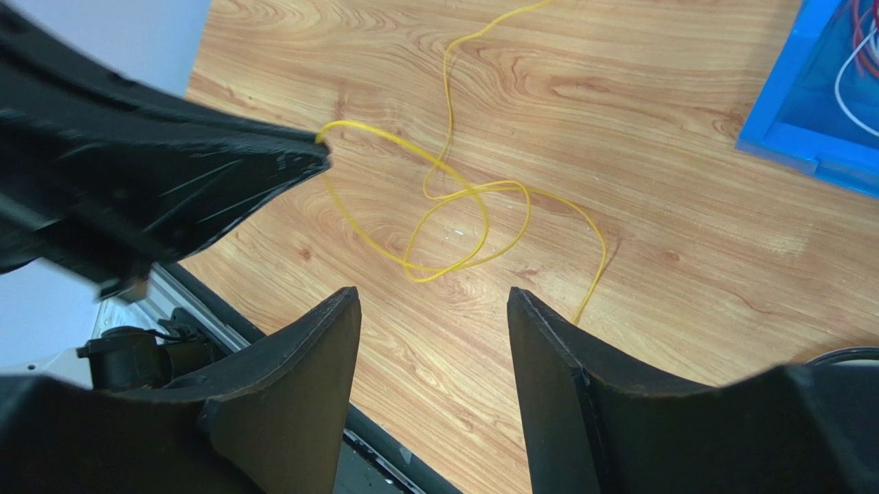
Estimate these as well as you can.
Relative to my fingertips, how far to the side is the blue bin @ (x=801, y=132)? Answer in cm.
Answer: Right 20.3 cm.
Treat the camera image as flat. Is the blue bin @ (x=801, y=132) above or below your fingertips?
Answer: Above.
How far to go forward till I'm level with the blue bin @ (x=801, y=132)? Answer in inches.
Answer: 4.7 in.
